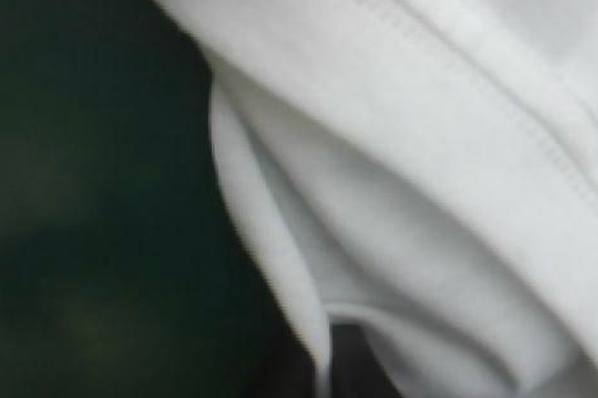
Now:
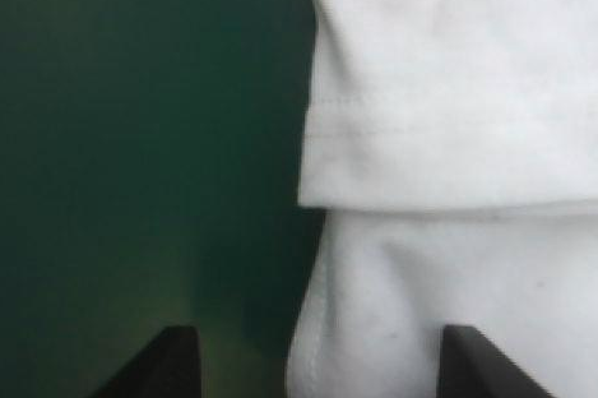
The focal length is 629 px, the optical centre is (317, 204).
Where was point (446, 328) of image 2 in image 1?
on the gripper
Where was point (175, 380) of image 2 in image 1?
on the gripper
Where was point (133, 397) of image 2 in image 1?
on the gripper
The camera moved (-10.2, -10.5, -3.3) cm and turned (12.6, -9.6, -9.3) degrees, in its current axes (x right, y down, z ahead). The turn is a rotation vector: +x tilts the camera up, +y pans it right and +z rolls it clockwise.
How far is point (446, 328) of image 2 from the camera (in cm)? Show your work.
Same point in image 1: it moves with the camera, so can't triangulate
Depth by eye: about 11.5 cm
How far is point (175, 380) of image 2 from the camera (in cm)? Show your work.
Same point in image 1: it moves with the camera, so can't triangulate
Depth by eye: about 10.0 cm
